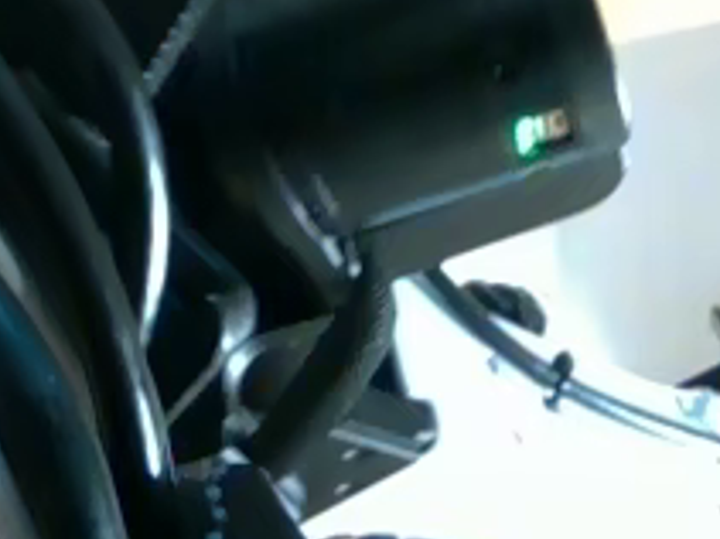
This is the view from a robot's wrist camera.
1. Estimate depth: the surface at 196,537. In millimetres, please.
Around 85 millimetres.
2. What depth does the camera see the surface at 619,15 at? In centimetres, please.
Around 95.9 centimetres.
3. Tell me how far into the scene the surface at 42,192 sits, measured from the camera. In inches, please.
Around 3.4 inches.
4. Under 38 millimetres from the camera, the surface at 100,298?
No.
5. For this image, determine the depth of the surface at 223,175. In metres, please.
Around 0.175 metres.
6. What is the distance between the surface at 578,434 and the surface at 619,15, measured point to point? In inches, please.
Around 27.8 inches.
